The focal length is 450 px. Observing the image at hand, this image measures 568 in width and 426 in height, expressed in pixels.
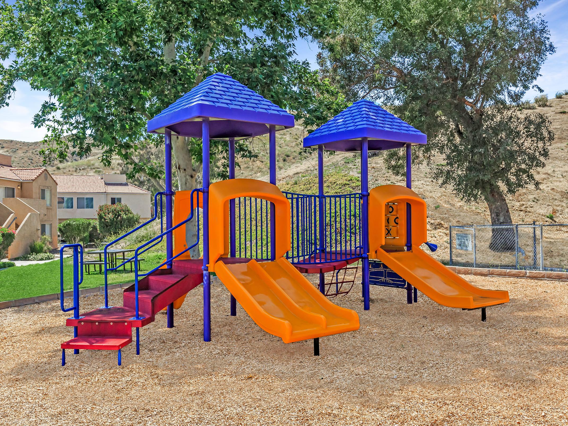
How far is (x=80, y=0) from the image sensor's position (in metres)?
12.4

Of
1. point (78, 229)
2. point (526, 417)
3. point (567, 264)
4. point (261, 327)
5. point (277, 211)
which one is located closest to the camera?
point (526, 417)

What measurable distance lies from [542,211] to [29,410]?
99.9 ft

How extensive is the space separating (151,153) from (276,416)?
184ft

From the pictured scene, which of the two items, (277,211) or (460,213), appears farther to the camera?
(460,213)

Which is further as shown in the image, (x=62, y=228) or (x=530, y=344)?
(x=62, y=228)

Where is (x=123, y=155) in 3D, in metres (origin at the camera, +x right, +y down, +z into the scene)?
(-4.83, -1.73, 13.39)

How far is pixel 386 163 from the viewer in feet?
70.9

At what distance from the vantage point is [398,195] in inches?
375

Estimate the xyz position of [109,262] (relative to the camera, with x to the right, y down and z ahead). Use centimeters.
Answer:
(-722, 203, 1840)

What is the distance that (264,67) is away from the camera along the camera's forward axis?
40.1 feet

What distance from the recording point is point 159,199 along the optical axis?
917 centimetres

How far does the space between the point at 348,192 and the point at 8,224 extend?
19.5 metres

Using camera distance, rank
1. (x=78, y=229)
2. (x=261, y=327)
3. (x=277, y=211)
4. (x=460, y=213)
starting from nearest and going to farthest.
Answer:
(x=261, y=327) → (x=277, y=211) → (x=460, y=213) → (x=78, y=229)

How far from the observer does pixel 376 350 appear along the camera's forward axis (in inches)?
261

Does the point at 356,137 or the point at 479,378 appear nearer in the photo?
the point at 479,378

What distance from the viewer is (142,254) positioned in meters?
23.6

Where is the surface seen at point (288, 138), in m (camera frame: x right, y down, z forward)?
(0.63, -11.01, 65.62)

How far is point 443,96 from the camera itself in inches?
668

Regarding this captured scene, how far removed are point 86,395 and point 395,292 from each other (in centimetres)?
855

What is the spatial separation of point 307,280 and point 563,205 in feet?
91.4

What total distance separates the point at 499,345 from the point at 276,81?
28.8 feet

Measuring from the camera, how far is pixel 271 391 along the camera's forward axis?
5.02 meters
